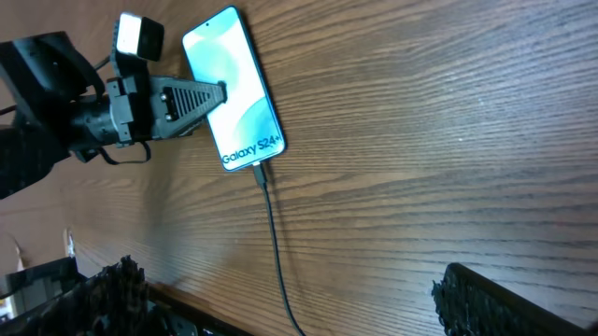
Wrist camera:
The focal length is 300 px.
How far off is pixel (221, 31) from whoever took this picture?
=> The depth is 30.8 cm.
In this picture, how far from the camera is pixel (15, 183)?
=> Its depth is about 28.1 cm.
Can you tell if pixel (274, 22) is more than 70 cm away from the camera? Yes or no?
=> No
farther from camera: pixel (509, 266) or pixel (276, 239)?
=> Pixel (276, 239), by depth.
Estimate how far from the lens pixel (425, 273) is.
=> 23.4 cm, roughly.
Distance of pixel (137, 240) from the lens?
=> It's 56.3 cm away.
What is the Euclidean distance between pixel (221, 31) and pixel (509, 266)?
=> Approximately 31.7 cm.
